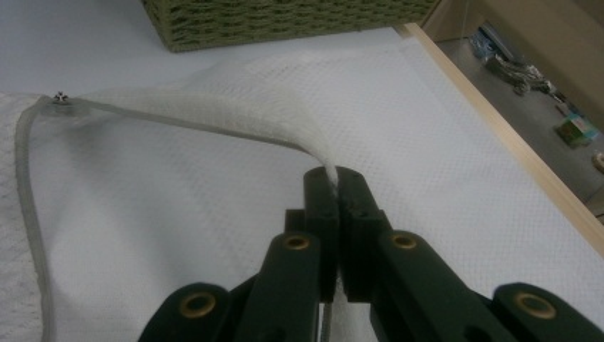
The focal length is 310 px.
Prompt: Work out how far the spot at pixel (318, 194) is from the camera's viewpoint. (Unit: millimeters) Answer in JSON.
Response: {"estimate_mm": 90}

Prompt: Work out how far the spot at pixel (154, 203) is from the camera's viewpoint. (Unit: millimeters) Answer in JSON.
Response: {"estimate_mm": 212}

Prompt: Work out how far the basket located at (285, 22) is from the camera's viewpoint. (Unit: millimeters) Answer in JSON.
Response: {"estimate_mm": 322}

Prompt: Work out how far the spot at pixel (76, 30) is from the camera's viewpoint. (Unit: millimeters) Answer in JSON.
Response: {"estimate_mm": 265}

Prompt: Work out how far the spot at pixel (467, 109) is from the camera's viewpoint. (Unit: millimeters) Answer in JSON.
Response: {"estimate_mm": 376}

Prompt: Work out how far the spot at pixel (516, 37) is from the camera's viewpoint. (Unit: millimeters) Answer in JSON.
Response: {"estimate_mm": 1144}

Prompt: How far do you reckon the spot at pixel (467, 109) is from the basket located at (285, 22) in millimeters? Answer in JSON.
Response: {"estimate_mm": 240}

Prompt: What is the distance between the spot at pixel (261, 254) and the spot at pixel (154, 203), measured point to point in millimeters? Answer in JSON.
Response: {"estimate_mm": 82}

